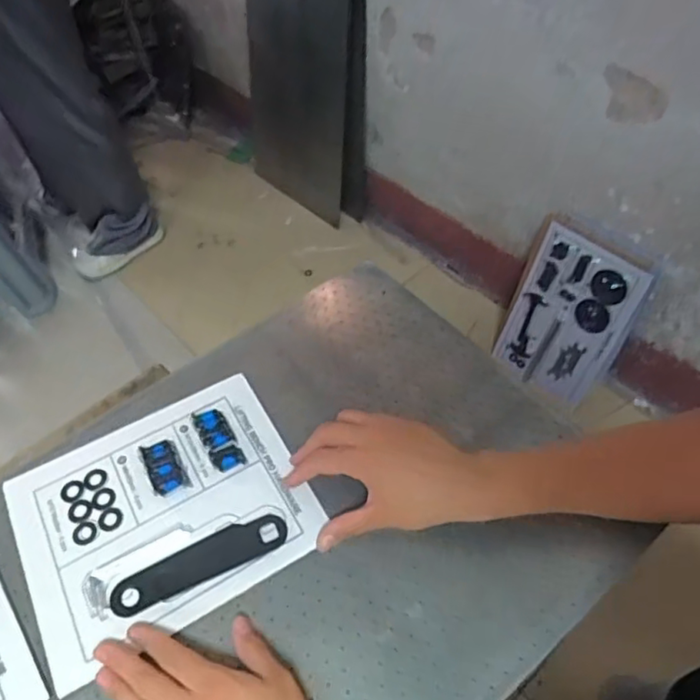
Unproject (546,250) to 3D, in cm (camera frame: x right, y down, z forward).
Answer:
(41.4, -21.0, 125.9)

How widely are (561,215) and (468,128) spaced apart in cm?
33.6

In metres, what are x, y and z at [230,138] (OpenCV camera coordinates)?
(-0.443, -0.783, 2.217)

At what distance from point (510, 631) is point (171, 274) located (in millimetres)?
1560

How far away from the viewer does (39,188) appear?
1.872m

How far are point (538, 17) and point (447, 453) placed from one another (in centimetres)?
89.8

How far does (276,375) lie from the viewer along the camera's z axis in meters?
0.589

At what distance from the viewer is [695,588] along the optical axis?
3.553 feet

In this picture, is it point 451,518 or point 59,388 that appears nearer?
point 451,518

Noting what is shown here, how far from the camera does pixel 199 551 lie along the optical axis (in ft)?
1.560

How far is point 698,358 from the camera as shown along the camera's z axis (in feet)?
3.987

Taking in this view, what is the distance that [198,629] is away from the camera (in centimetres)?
44.3

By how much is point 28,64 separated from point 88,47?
94.9 cm

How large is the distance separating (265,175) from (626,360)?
1.245 m

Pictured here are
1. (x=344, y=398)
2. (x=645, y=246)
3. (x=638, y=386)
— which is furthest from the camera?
(x=638, y=386)

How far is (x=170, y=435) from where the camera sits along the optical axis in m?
0.540

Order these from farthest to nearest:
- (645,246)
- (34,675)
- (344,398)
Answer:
(645,246) > (344,398) > (34,675)

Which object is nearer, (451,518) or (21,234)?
(451,518)

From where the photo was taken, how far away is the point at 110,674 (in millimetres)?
419

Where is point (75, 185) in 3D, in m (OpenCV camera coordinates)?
(-0.734, -0.440, 1.600)

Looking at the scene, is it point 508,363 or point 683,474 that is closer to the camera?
point 683,474

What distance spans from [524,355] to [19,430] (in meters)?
1.229

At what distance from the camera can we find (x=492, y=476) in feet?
1.477
